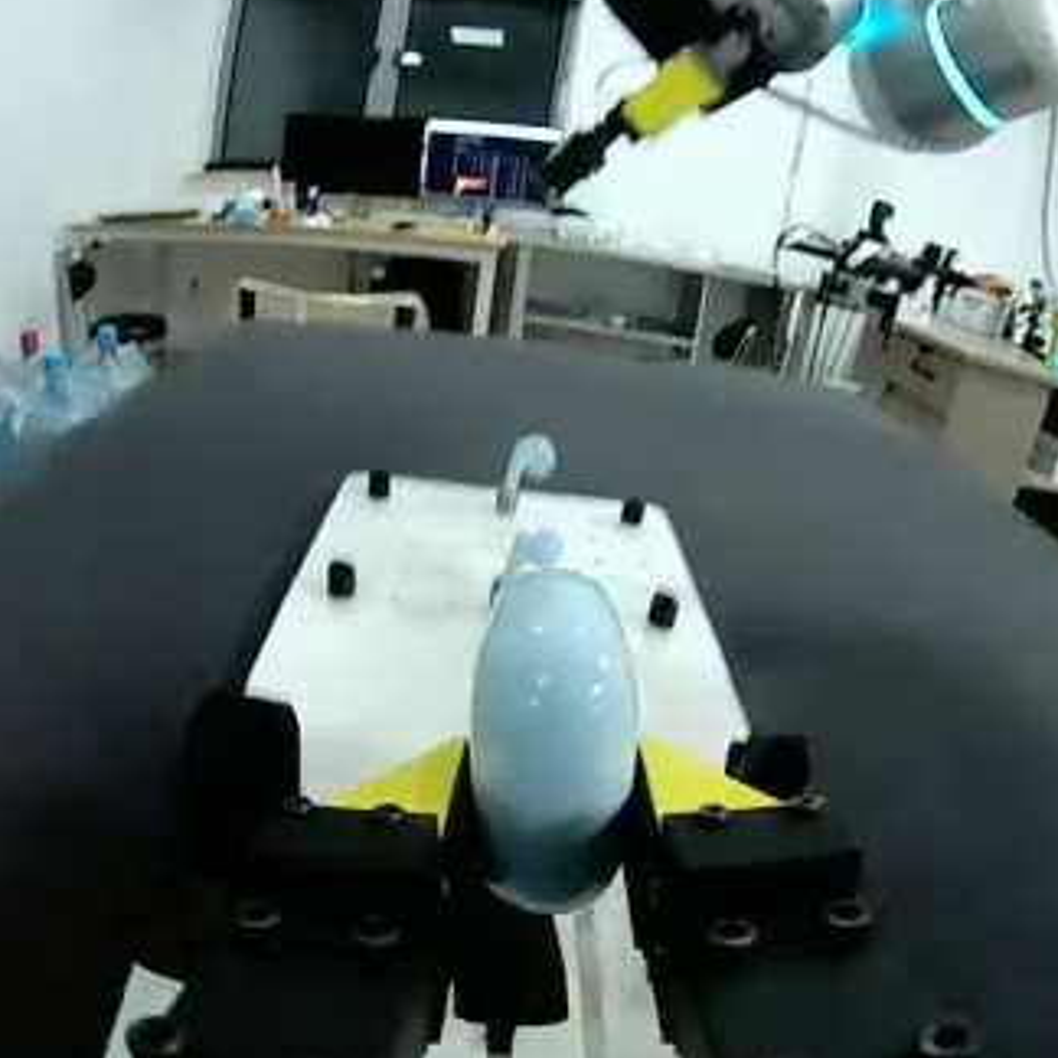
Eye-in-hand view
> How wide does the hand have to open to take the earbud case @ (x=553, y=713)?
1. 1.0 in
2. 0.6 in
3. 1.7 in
1
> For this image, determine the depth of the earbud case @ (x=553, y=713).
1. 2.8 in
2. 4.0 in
2
